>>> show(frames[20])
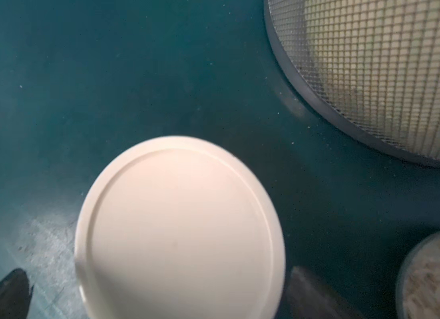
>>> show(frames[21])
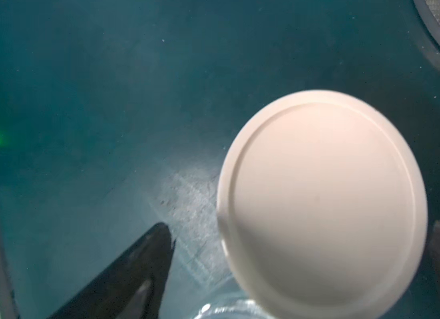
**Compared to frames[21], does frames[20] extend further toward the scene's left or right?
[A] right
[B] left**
[A]

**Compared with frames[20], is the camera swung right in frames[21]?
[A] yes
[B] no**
[B]

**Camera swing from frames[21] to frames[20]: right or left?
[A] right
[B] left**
[A]

